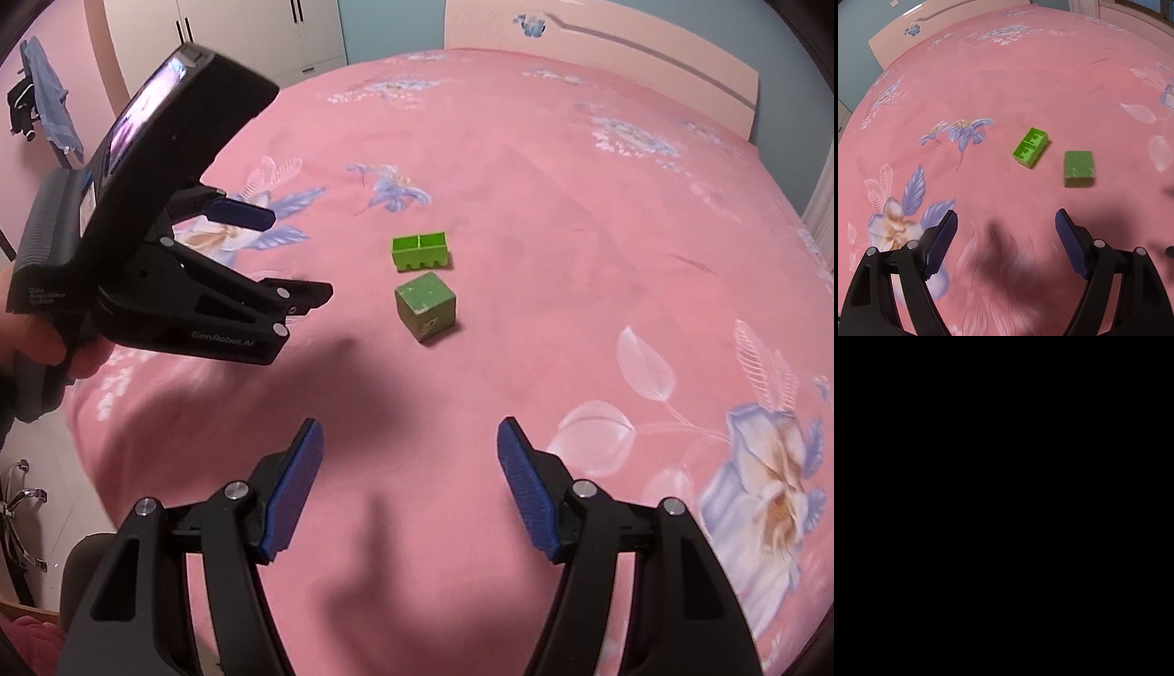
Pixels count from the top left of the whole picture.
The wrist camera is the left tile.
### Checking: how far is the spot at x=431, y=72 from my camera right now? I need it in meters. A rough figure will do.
0.84

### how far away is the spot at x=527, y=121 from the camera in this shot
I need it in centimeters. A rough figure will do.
48

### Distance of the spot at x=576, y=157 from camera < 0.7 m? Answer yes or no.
yes

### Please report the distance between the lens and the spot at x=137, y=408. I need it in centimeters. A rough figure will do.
19

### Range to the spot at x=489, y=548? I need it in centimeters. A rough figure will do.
14

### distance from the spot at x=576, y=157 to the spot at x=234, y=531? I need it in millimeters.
521

